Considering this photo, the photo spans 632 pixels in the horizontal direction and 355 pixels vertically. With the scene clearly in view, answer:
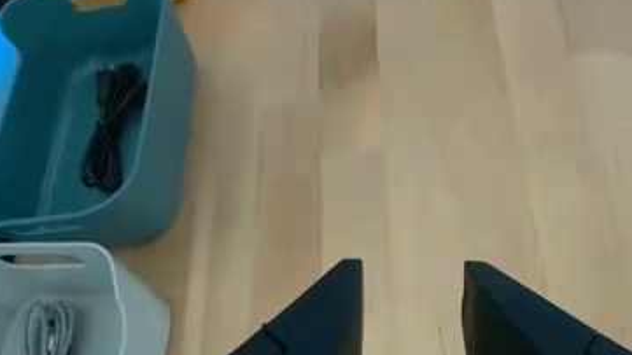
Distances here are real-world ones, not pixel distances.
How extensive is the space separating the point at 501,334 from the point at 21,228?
351 mm

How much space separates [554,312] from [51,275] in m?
0.363

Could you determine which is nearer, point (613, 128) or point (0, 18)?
point (613, 128)

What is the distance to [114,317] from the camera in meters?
0.390

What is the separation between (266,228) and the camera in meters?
0.401

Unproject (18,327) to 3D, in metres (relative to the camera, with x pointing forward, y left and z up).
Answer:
(0.406, 0.206, -0.105)

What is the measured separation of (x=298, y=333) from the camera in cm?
7.4

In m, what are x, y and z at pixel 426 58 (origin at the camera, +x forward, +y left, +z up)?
(0.432, -0.085, 0.091)

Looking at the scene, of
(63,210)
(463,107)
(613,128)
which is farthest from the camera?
(63,210)

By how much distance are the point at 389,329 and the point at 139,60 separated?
315mm

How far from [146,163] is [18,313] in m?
0.151

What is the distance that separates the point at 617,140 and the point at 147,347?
32.8 centimetres

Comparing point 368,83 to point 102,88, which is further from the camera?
point 102,88

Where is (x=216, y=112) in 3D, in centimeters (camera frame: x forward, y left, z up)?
(46.0, 7.9, 5.2)

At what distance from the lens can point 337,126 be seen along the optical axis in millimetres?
424

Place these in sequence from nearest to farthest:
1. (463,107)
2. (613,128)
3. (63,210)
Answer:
(613,128), (463,107), (63,210)

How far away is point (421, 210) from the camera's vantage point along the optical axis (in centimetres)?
37.6

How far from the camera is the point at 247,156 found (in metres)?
0.433

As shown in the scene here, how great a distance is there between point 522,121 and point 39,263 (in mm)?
340

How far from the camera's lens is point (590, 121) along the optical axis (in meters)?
0.373

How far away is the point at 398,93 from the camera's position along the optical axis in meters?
0.424

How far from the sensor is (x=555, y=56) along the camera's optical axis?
0.403m
